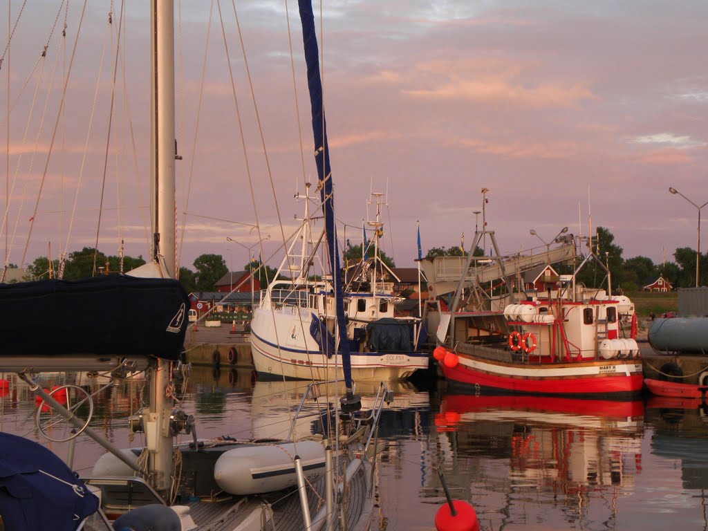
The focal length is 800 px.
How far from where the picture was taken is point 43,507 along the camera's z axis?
5.55 metres

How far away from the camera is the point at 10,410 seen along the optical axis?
30297 millimetres

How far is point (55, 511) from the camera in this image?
18.5 ft

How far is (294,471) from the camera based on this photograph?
10.4 metres

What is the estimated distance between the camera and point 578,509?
15.6 metres

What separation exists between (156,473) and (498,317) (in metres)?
36.9

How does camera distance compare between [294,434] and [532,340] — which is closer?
[294,434]

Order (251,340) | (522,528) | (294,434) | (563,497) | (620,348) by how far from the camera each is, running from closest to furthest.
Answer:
1. (294,434)
2. (522,528)
3. (563,497)
4. (620,348)
5. (251,340)

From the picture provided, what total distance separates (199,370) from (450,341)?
72.4 feet

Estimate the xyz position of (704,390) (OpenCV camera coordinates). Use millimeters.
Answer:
(14620, 5229, 33250)

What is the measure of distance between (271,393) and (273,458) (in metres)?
29.8

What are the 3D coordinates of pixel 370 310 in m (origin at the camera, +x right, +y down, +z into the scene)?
(0.93, 2.54, 45.50)

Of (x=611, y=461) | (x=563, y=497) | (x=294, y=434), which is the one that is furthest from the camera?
(x=611, y=461)

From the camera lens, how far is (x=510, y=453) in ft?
72.2

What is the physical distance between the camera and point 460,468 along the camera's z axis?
65.0 feet

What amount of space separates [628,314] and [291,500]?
95.6 feet

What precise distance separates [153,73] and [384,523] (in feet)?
29.1

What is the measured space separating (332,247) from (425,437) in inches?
633

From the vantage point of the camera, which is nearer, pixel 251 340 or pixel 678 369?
pixel 678 369

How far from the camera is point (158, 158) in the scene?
31.2ft

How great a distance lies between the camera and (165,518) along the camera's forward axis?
22.6ft

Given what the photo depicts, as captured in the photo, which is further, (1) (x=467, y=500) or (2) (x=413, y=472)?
(2) (x=413, y=472)

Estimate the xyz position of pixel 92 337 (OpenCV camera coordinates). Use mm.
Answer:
(-2477, 677, 7555)
